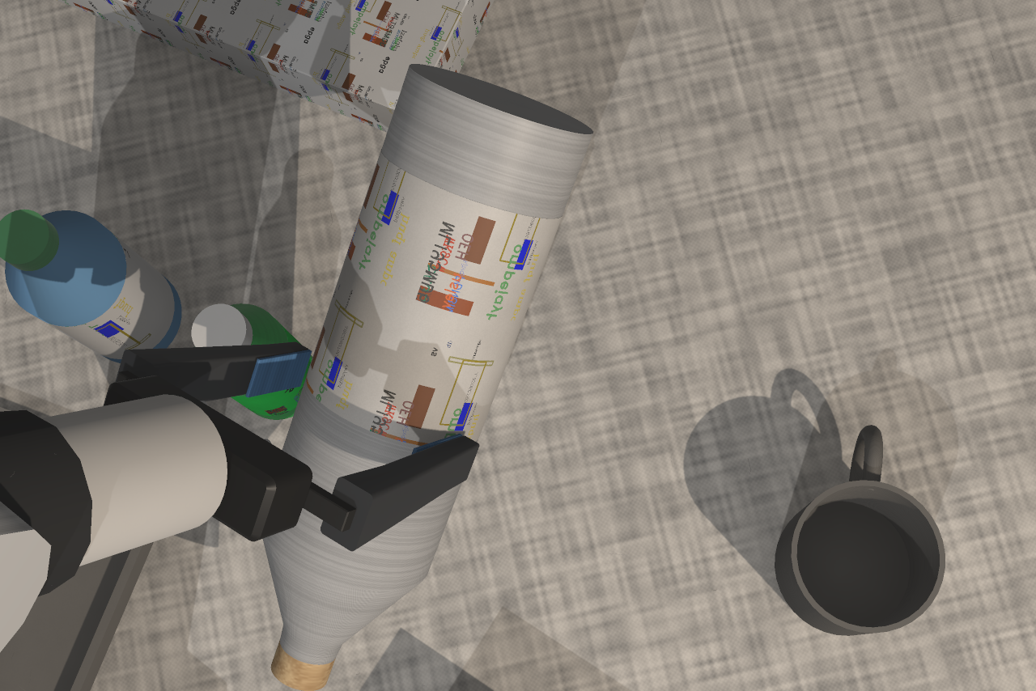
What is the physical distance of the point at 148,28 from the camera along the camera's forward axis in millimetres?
886

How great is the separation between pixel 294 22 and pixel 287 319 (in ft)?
0.614

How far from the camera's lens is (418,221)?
1.897 feet

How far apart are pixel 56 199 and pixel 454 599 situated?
37.3 centimetres

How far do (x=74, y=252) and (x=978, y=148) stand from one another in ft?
1.798

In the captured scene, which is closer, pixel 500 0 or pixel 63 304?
pixel 63 304

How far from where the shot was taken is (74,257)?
2.373ft

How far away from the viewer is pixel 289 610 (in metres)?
0.655

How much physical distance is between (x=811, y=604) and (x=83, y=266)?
432 mm

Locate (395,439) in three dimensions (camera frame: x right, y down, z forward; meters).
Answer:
(-0.055, 0.043, 0.604)

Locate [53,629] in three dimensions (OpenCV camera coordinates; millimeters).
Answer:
(-282, 173, 815)

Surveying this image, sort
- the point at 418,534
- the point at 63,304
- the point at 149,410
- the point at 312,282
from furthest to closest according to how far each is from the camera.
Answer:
the point at 312,282
the point at 63,304
the point at 418,534
the point at 149,410

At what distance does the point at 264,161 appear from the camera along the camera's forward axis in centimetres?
87.8

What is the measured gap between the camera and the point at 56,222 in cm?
72.6

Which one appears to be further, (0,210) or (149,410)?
(0,210)

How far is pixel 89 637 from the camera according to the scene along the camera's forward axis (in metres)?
0.812

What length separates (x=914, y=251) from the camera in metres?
0.832
